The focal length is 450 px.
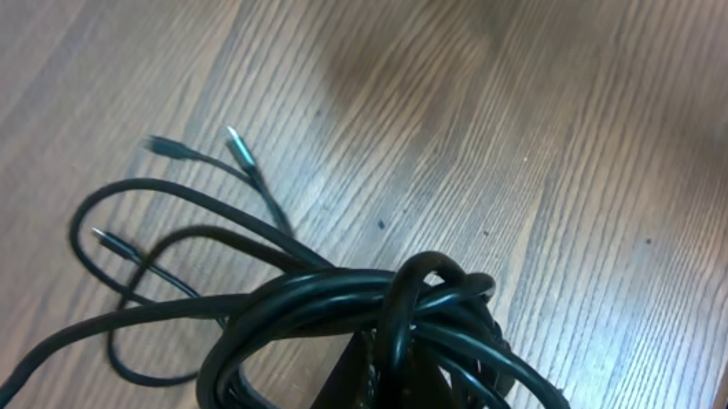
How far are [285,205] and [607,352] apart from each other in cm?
27.0

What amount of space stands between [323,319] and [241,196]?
25.6 centimetres

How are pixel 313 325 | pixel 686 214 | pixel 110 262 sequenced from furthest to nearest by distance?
1. pixel 686 214
2. pixel 110 262
3. pixel 313 325

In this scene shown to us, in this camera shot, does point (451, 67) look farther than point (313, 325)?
Yes

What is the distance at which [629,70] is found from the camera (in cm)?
36.3

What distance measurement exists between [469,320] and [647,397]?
0.32 metres

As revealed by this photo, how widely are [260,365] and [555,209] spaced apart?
0.25 m

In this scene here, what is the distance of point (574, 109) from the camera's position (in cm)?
35.6

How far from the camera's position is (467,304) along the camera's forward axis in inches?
4.11

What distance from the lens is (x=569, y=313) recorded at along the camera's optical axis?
0.33 meters

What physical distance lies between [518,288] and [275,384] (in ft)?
0.62

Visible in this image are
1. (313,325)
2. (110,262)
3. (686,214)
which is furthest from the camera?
(686,214)

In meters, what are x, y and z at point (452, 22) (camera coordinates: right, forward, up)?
(0.074, 0.362, 0.151)

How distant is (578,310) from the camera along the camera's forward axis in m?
0.33

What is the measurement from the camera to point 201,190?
13.20 inches

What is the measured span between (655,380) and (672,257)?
97 mm

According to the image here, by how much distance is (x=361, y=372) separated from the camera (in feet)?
0.24

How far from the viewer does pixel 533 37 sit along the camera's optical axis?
14.30 inches

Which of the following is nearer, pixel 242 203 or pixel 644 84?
pixel 242 203

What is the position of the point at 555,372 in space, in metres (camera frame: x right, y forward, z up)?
(0.144, 0.327, -0.126)

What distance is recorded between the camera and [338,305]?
0.10 metres

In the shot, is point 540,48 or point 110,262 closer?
point 110,262

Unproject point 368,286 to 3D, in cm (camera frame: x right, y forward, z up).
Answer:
(0.1, 9.6, -1.7)
